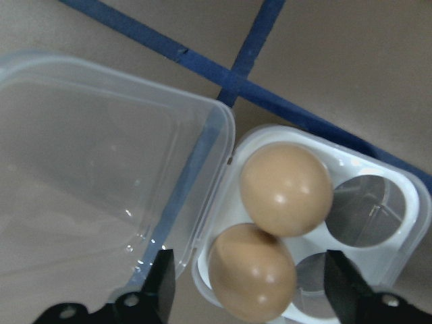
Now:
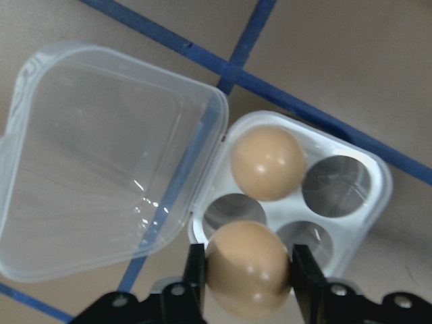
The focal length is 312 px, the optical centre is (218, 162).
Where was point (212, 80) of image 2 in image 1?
[212, 92]
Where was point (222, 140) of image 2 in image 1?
[228, 163]
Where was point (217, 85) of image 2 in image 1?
[217, 97]
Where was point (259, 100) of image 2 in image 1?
[266, 113]
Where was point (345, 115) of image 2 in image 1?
[365, 130]
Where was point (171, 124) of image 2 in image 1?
[164, 143]
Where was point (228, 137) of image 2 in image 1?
[235, 158]
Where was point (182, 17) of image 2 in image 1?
[176, 19]
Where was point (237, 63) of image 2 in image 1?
[240, 72]
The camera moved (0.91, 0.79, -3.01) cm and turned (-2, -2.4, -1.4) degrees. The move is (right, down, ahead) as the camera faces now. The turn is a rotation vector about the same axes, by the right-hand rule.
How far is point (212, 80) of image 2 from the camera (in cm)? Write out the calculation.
Same point in image 1: (212, 92)
Lens distortion: small
Corrected for the turn = (212, 92) rotated by (2, 2.4, 1.4) degrees = (227, 80)
Parallax in x = 227 - 212 = 15 px
Pixels from centre = 227 - 218 = 9 px
Depth = (focal length * move right - pixels from centre * move ahead) / parallax = (312 * 0.91 - 9 * (-3.01)) / 15 = (283.92 - (-27.09)) / 15 = 311.01 / 15 = 20.7 cm
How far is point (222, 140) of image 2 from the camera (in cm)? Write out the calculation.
Same point in image 1: (228, 163)
Lens distortion: small
Corrected for the turn = (228, 163) rotated by (2, 2.4, 1.4) degrees = (241, 153)
Parallax in x = 241 - 222 = 19 px
Pixels from centre = 241 - 218 = 23 px
Depth = (focal length * move right - pixels from centre * move ahead) / parallax = (312 * 0.91 - 23 * (-3.01)) / 19 = (283.92 - (-69.23)) / 19 = 353.15 / 19 = 18.6 cm
